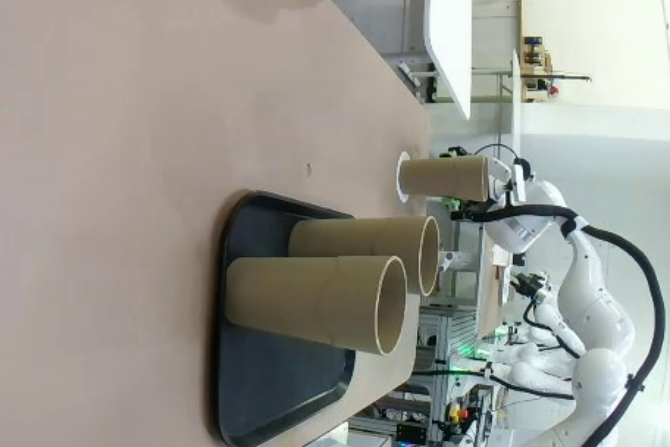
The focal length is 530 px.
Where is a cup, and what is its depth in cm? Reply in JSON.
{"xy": [346, 302], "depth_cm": 42.7}
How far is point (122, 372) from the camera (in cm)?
37.2
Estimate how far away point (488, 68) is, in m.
3.745
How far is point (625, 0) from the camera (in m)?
3.461
